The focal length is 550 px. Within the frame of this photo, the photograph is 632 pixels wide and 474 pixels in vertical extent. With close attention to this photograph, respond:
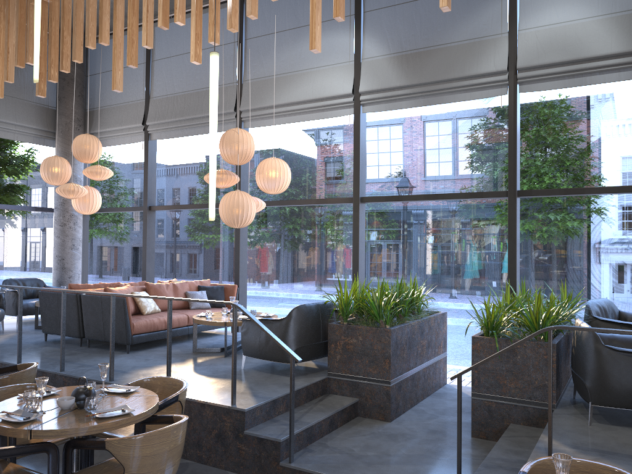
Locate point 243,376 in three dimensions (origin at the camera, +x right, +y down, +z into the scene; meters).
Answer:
(-0.74, 1.42, 5.57)

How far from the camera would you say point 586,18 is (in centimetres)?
617

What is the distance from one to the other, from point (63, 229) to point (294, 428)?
749cm

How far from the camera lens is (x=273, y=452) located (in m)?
4.31

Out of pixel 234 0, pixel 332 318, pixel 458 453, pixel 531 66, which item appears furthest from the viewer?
pixel 531 66

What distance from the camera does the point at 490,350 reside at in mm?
4825

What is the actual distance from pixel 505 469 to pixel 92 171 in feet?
24.2

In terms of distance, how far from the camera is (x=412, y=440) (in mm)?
4798

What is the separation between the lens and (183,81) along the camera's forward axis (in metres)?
9.28

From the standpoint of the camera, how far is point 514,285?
255 inches

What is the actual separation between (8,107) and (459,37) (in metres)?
7.71

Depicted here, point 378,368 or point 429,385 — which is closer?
point 378,368

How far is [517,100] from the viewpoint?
6.54 meters

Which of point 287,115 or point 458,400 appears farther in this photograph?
point 287,115

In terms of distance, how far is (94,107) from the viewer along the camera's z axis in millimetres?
10427

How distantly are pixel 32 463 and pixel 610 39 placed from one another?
7.11m

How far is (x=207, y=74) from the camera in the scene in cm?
902

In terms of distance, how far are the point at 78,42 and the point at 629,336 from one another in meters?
6.54

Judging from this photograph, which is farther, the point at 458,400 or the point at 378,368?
the point at 378,368

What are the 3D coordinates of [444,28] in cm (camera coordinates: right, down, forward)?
(165, -267, 701)

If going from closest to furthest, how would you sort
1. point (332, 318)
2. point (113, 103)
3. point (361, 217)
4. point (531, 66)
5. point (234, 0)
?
point (234, 0)
point (332, 318)
point (531, 66)
point (361, 217)
point (113, 103)

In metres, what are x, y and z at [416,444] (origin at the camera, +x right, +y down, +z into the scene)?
(0.87, 1.78, 4.71)

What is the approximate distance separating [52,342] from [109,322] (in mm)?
1246
